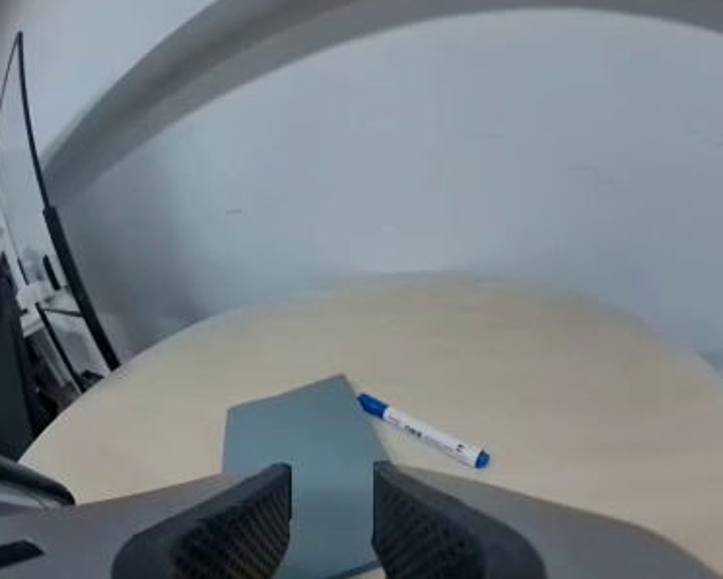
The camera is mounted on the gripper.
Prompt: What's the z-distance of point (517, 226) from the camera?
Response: roughly 64.6 cm

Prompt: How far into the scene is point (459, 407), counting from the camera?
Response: roughly 29.2 cm

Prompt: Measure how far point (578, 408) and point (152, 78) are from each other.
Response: roughly 126.5 cm

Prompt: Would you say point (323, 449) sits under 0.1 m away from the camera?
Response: no

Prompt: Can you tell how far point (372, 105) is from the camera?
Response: roughly 64.6 cm

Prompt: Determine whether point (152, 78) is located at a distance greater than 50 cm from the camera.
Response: yes

